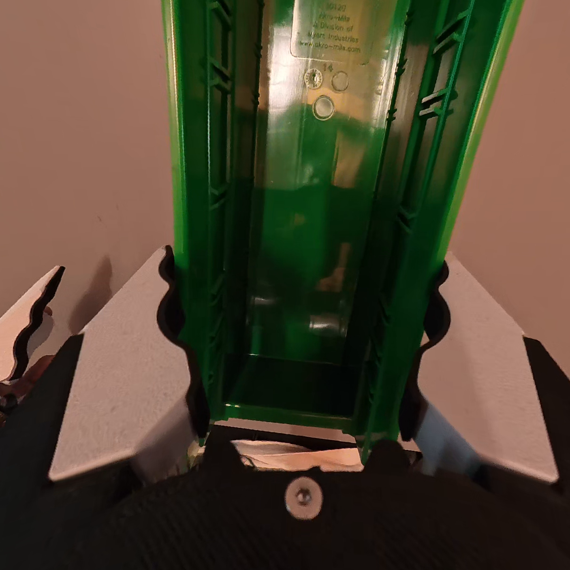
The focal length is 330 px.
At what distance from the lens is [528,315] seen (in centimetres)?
33.5

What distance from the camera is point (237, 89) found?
148 mm

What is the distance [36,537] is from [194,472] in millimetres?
23

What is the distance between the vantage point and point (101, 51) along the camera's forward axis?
261 mm

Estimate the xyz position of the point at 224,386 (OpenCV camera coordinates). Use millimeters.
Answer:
(-34, 59, 196)

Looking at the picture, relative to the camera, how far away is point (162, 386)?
73mm

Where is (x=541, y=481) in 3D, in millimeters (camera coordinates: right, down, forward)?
(44, 34, 55)

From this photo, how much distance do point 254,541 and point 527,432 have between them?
0.175ft

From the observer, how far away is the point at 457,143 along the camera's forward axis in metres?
0.106

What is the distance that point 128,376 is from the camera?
0.250 ft

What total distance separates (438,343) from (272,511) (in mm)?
54

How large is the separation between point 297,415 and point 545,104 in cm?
30.5

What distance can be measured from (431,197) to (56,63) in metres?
0.317

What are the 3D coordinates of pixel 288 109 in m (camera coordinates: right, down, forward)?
(0.003, -0.093, 0.170)

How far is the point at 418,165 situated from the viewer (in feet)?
0.435

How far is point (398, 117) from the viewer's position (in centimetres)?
15.6

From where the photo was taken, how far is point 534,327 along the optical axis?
13.42 inches
